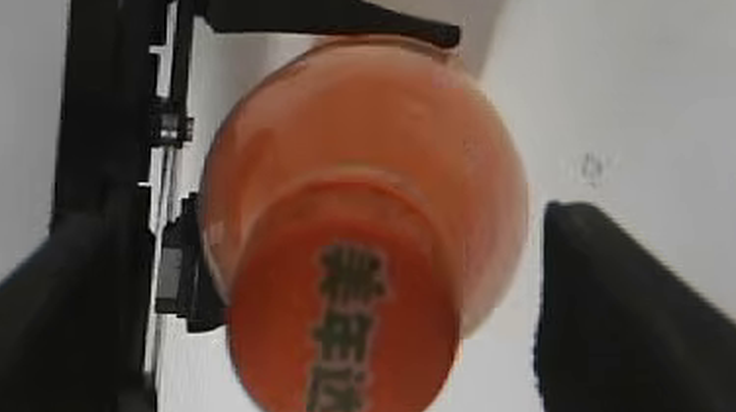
displacement to the bottle at (362,212), fingertip origin, gripper axes
I need it in mm. right: 3, up: 14, back: 5
In which direction and by how much should the end effector translate sideways to align with the orange cap at (344,314)? I need it in mm. right: 1
